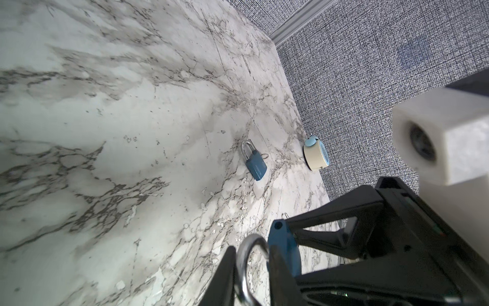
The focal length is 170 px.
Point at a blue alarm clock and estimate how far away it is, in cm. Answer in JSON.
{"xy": [316, 154], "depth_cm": 50.4}
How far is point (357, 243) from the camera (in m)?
0.144
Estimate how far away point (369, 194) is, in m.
0.130
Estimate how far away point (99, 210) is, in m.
0.120
